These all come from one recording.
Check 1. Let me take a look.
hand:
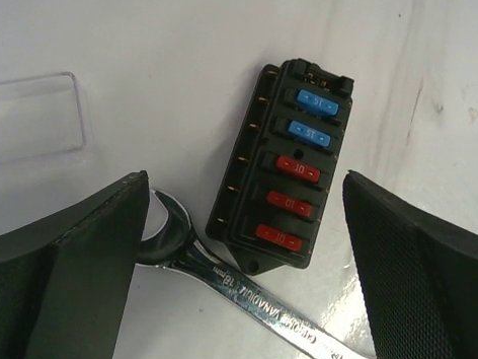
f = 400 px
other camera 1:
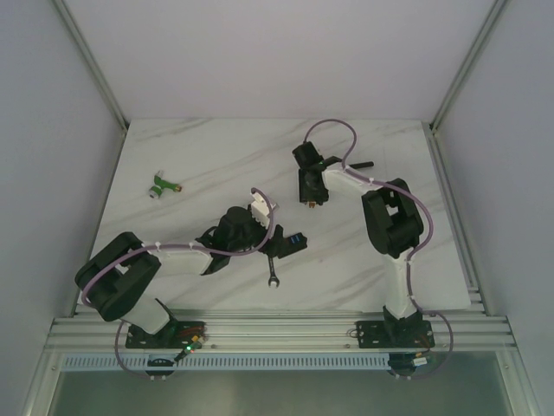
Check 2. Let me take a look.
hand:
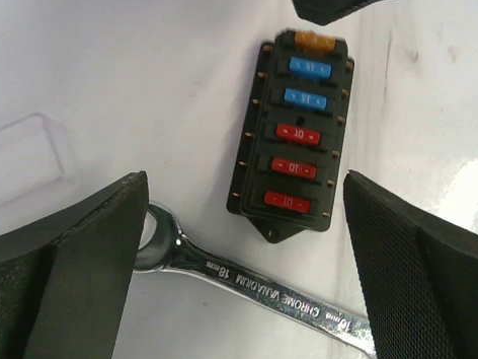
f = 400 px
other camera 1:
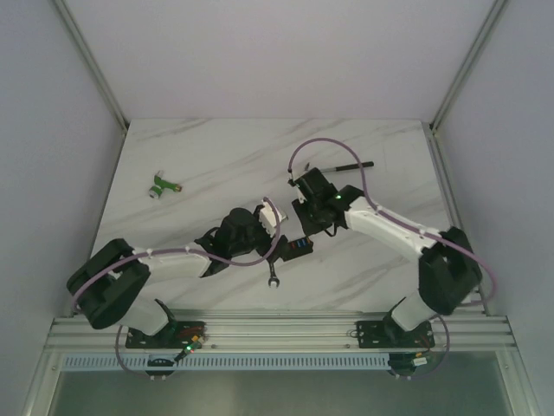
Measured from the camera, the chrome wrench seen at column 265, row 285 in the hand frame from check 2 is 19 cm away.
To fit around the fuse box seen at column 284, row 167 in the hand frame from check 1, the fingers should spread 5 cm.
